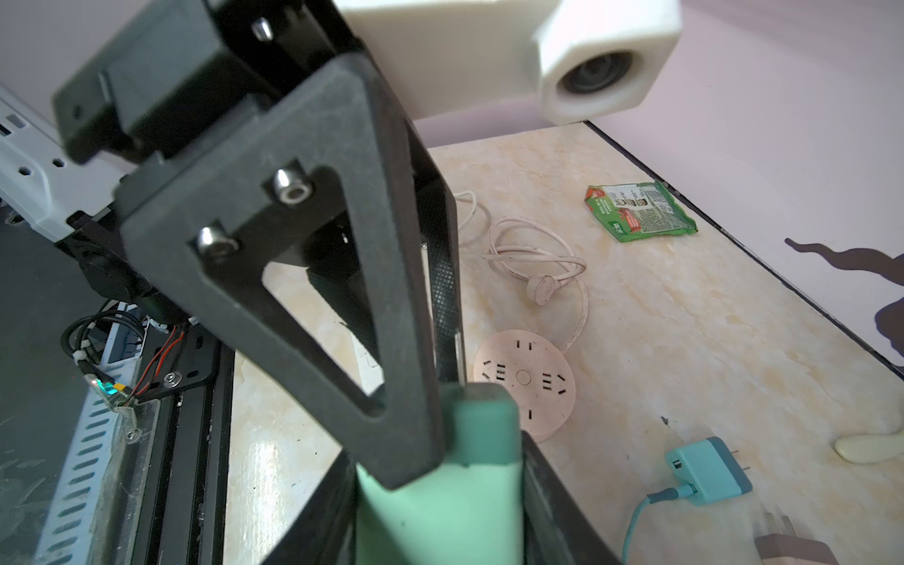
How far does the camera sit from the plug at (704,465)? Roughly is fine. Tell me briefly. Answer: Seen from the camera, the plug at (704,465) lies at a depth of 11 inches.
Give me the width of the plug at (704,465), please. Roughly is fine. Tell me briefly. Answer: Measured across, the plug at (704,465) comes to 2 inches.
